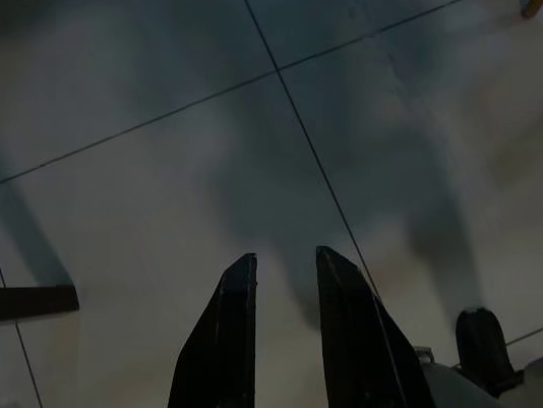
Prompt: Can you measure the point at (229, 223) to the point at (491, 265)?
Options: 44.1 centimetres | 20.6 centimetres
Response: 44.1 centimetres

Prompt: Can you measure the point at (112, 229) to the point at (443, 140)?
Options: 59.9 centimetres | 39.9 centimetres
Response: 59.9 centimetres

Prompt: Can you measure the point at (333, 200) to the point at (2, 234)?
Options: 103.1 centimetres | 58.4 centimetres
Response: 58.4 centimetres

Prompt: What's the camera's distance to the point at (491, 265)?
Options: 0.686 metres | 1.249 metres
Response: 0.686 metres

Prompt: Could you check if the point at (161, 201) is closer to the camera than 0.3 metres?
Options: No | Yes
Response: No

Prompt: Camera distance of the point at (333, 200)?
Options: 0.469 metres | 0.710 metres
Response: 0.710 metres

